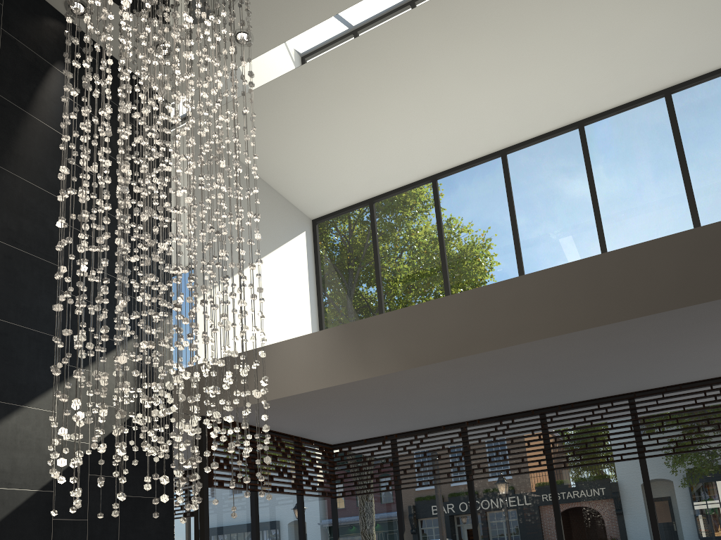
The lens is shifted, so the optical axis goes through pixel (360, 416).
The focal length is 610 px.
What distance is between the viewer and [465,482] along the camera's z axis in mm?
6666

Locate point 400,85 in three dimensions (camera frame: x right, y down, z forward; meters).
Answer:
(0.40, -3.27, 6.00)

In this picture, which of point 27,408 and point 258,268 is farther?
point 258,268

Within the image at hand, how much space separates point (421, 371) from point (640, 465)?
8.65ft

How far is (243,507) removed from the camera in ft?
19.4

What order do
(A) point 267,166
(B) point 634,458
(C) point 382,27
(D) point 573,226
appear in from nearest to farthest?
(C) point 382,27 → (B) point 634,458 → (D) point 573,226 → (A) point 267,166

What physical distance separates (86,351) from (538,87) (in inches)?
200

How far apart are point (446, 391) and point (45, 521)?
3279mm

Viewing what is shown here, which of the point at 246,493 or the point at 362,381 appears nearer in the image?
the point at 246,493

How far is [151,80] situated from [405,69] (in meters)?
3.13

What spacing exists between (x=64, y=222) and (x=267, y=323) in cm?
331

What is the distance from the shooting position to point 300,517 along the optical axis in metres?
6.69

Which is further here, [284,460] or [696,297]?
[284,460]

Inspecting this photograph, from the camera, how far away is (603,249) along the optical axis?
250 inches

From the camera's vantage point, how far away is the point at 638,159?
6.36 m

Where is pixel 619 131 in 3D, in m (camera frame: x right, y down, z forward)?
(2.78, -3.05, 6.50)

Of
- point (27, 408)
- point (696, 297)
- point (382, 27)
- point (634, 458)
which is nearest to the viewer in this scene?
point (696, 297)

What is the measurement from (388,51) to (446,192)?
2.06 meters

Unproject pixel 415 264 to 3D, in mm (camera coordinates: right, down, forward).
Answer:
(675, -1853, 7410)

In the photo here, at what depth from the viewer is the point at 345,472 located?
7.31 metres

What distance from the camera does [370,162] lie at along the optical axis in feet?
23.4

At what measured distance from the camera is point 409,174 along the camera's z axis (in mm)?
7418

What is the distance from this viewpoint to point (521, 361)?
15.2 ft
